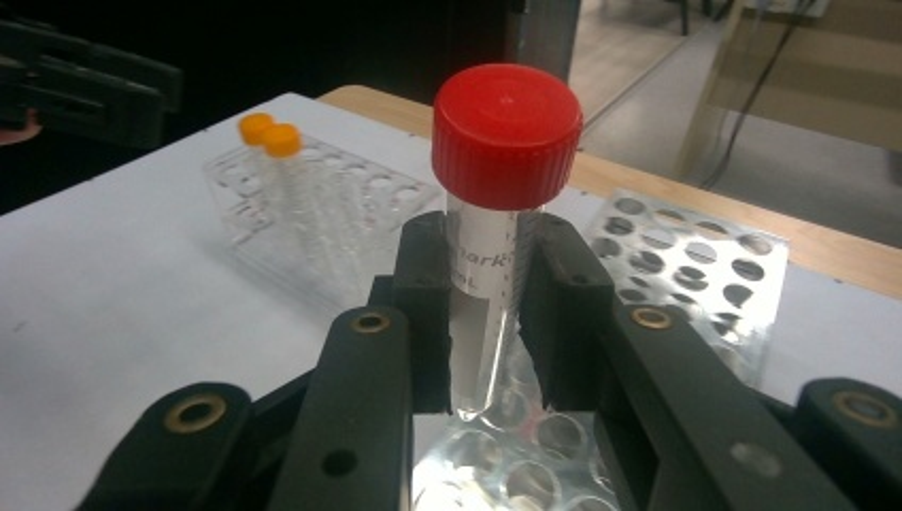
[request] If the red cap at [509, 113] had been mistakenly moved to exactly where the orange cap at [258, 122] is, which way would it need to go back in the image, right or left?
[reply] right
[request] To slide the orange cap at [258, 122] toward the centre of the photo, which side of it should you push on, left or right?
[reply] left
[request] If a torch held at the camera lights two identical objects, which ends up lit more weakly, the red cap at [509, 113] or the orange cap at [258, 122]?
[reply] the orange cap
